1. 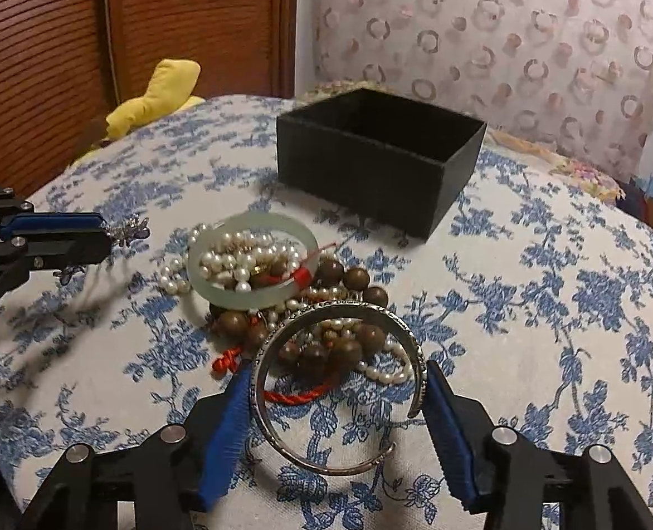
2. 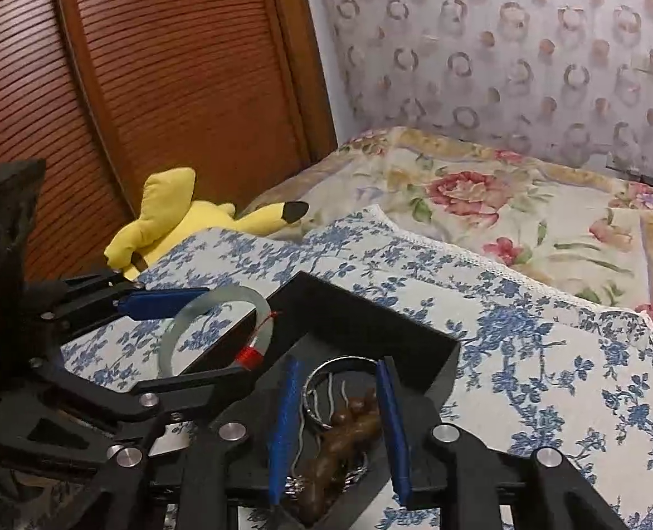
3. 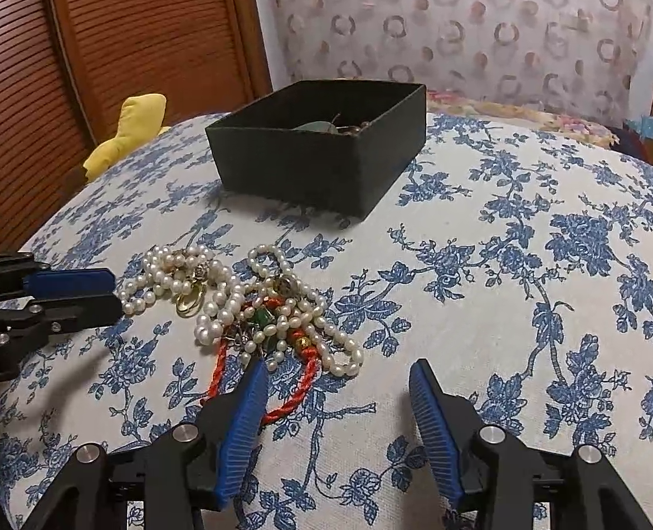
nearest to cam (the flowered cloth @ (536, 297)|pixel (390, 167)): The flowered cloth @ (536, 297)
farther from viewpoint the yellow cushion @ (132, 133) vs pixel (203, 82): Pixel (203, 82)
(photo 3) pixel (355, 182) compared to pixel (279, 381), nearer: Pixel (279, 381)
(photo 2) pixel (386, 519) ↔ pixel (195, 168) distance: 100 cm
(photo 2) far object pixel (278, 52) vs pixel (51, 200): Pixel (278, 52)
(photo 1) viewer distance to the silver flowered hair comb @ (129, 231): 16 cm
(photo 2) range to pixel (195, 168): 95 cm
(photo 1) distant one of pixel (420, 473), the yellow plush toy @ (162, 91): The yellow plush toy @ (162, 91)
